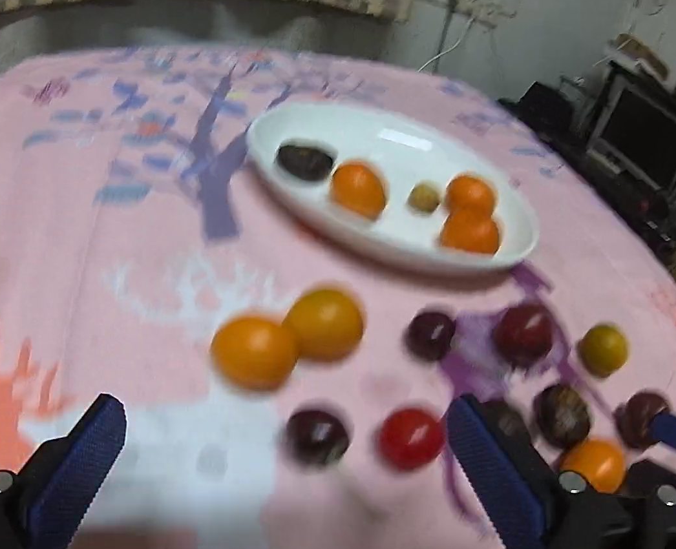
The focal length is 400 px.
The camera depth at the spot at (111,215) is 23 centimetres.
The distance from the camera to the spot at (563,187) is 48 centimetres.
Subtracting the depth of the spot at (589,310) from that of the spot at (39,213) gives -9 centimetres.
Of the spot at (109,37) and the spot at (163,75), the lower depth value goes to the spot at (163,75).
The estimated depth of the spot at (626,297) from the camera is 33 centimetres.
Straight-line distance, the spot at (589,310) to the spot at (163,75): 54 centimetres.
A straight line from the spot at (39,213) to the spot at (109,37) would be 92 centimetres long.
